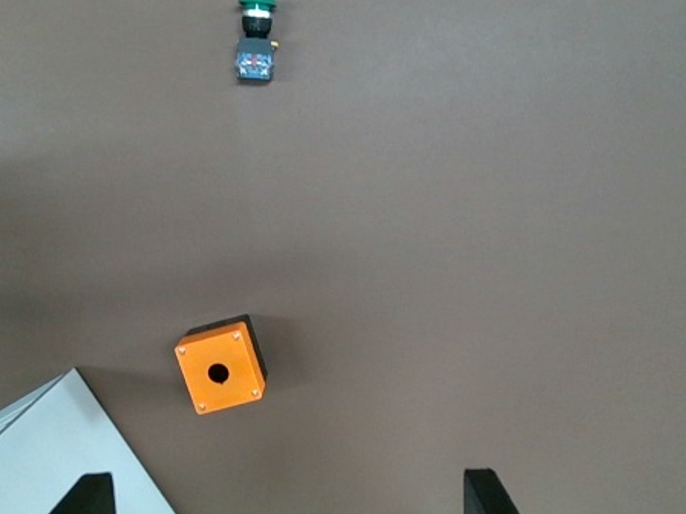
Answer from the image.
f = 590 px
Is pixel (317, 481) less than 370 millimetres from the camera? No.
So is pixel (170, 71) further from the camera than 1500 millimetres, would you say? No.
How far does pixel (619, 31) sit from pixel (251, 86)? 380 millimetres.
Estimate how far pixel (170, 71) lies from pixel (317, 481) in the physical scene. 491 millimetres.
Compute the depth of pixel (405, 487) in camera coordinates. 702 millimetres.
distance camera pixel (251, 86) 614 millimetres.
